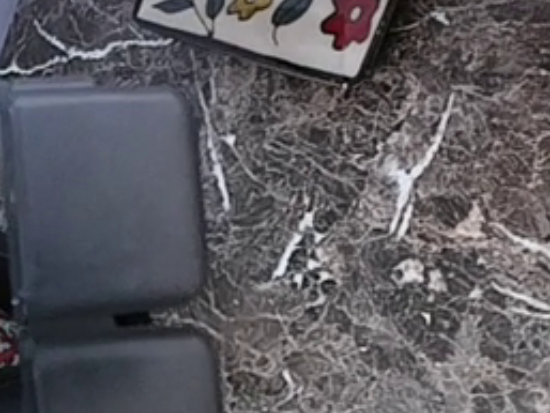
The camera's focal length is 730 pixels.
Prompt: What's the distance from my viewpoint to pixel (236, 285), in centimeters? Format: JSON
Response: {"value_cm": 39.2}

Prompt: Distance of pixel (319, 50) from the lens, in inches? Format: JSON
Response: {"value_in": 14.5}

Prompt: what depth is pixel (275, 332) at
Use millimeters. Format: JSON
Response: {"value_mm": 367}

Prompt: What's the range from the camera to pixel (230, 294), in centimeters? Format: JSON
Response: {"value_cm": 39.4}

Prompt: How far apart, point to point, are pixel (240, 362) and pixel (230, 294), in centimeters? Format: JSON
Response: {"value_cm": 3.9}

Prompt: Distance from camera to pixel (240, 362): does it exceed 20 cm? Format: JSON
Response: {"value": true}

